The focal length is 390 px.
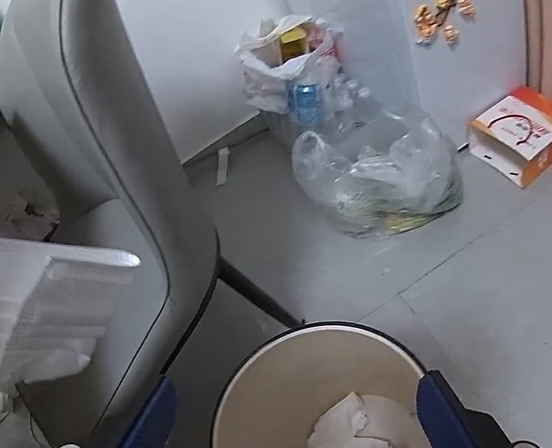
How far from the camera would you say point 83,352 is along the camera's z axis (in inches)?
7.37

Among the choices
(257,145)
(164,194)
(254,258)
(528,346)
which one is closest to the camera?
(164,194)

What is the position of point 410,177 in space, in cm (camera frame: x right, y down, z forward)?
(27.4, -10.1, 75.7)

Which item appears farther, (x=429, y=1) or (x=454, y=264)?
(x=454, y=264)

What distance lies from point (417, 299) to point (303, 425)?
409 millimetres

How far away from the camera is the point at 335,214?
0.921 metres

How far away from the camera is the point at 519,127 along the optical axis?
2.723 feet

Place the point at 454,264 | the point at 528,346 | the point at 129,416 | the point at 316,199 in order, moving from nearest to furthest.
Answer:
1. the point at 129,416
2. the point at 528,346
3. the point at 454,264
4. the point at 316,199

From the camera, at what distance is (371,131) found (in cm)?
89.6

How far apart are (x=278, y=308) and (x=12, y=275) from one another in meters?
0.646

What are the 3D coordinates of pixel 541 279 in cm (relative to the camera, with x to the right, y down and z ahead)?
(58.0, 10.4, 69.3)

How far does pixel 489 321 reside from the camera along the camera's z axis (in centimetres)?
69.2

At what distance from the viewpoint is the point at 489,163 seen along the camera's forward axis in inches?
36.44

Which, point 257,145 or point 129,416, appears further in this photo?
point 257,145

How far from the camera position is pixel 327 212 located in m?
0.933

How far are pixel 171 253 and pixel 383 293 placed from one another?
0.538 meters

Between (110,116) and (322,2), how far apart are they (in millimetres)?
773

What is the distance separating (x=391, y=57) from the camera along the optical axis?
0.795m

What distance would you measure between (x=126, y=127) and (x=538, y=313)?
2.640 ft

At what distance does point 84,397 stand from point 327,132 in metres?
0.753

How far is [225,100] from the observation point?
1.257 metres

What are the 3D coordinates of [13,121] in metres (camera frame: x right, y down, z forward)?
(-0.492, -0.210, 0.584)

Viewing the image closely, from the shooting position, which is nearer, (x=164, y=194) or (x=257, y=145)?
(x=164, y=194)
